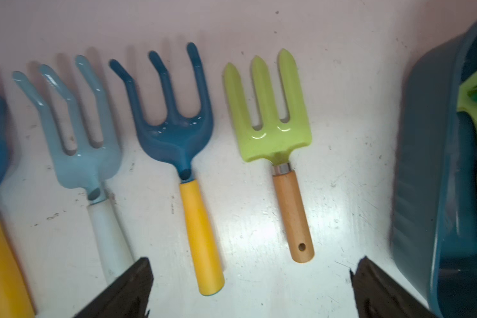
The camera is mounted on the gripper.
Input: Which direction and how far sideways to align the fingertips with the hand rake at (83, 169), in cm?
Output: My estimate is 15.3 cm to the left.
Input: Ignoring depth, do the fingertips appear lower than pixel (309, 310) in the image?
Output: No.
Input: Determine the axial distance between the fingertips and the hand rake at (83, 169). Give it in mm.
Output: 104 mm from the fingertips.
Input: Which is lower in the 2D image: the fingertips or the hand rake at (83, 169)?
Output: The fingertips are lower in the 2D image.
